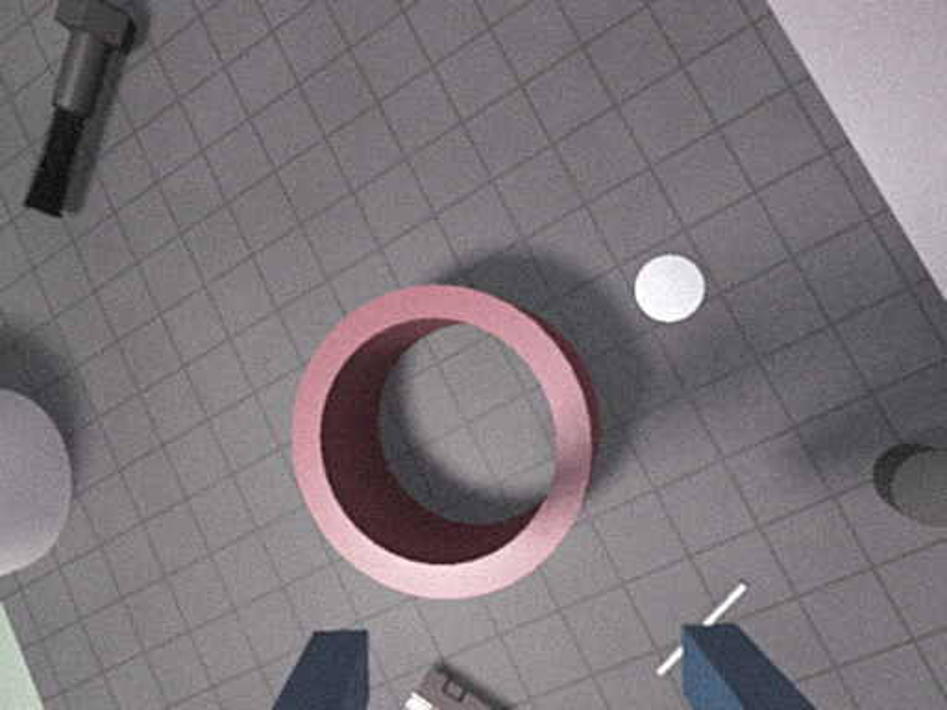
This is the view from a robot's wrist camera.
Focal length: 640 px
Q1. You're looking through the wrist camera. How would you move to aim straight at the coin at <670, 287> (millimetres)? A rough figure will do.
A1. Right 58 millimeters, up 84 millimeters.

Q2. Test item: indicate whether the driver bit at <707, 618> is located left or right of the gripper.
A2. Right.

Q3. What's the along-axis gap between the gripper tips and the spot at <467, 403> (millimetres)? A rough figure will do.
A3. About 110 millimeters.

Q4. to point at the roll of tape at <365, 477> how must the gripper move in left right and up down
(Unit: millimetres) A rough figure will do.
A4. Left 49 millimeters, up 17 millimeters.

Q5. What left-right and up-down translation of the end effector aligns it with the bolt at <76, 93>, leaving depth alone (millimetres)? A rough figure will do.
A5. Left 174 millimeters, up 168 millimeters.

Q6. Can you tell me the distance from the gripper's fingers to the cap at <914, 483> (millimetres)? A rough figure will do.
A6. About 136 millimeters.

